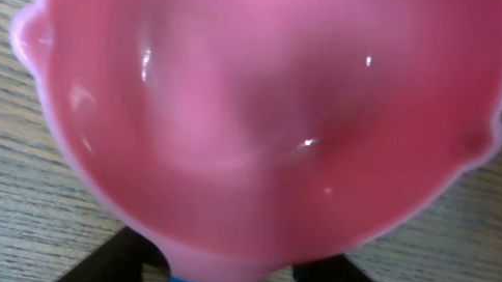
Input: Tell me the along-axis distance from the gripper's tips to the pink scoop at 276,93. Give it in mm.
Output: Something like 13 millimeters.
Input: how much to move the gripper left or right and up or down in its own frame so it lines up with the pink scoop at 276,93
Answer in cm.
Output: Move 1.4 centimeters right and 4.1 centimeters up.
